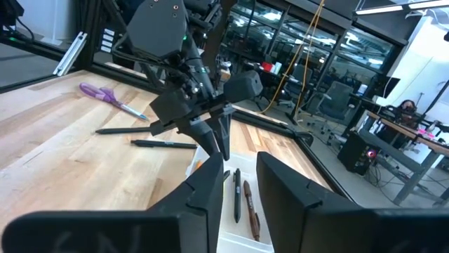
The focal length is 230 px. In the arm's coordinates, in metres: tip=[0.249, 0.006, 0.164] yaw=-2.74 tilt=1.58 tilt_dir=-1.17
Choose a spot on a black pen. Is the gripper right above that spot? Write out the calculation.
Black pen: pixel (237, 171)
Where the gripper would land: below the picture
Error right in the picture ~ 0.077 m
Error up in the picture ~ 0.303 m
Picture right, in the arm's axes = (cos(yaw), sin(yaw)) = (cos(-2.74), sin(-2.74)) = (-0.920, -0.391)
Picture up, in the arm's axes = (-sin(yaw), cos(yaw)) = (0.391, -0.920)
Move = error right * picture right + error up * picture up = 0.077 * (-0.920, -0.391) + 0.303 * (0.391, -0.920) = (0.048, -0.309) m
Goal = tip + move = (0.249, 0.006) + (0.048, -0.309) = (0.297, -0.303) m
Length of the move = sqrt(0.048**2 + (-0.309)**2) = 0.313 m
Lined up (within 0.02 m)? 0.313 >= 0.02, so no
